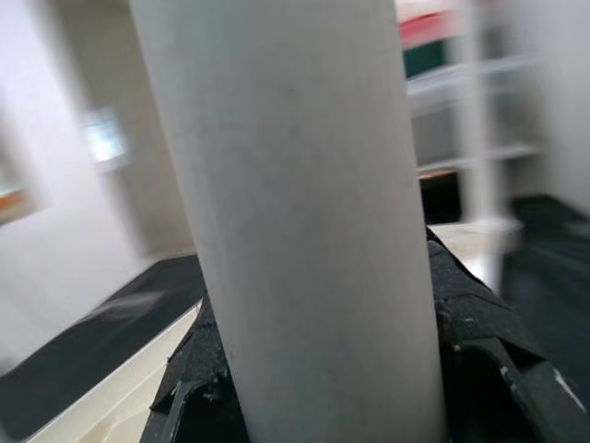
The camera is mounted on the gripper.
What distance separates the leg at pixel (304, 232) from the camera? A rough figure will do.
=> The camera is 5 centimeters from the leg at pixel (304, 232).
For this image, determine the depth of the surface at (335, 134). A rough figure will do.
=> About 5 centimeters.
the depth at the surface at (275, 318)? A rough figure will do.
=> Approximately 5 centimeters.
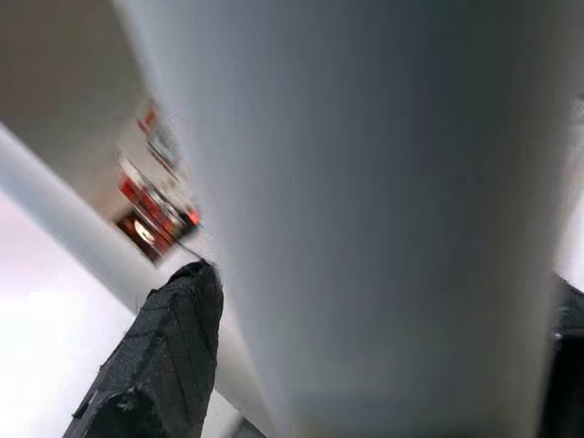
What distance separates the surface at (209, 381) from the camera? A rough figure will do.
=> The camera is 8 centimeters from the surface at (209, 381).
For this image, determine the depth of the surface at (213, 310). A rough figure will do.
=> About 9 centimeters.
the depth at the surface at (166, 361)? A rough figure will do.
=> Approximately 7 centimeters.
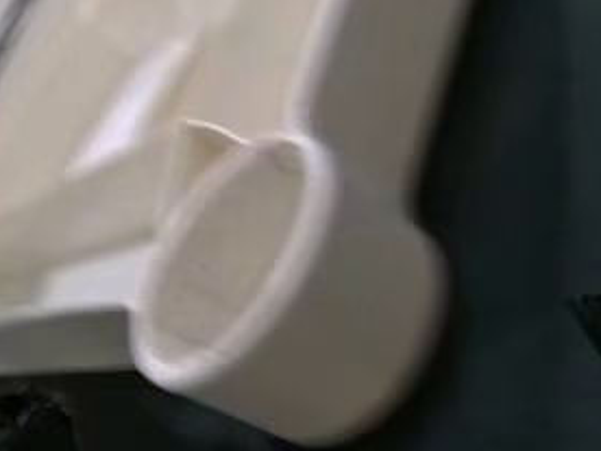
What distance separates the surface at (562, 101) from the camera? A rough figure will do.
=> The camera is 22 centimeters from the surface at (562, 101).
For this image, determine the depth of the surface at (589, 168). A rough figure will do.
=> About 21 centimeters.
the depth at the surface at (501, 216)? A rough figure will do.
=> Approximately 21 centimeters.
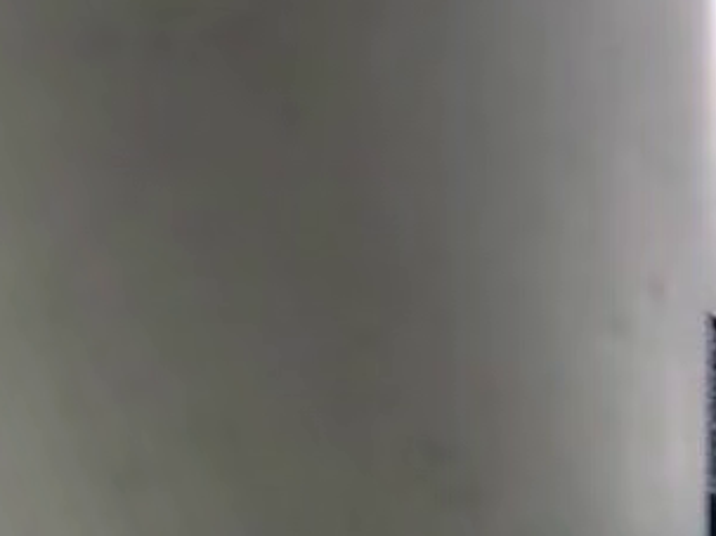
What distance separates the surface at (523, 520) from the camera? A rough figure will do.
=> The camera is 6 centimeters from the surface at (523, 520).
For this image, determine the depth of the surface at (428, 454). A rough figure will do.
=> About 6 centimeters.
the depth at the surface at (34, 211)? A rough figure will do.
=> Approximately 5 centimeters.
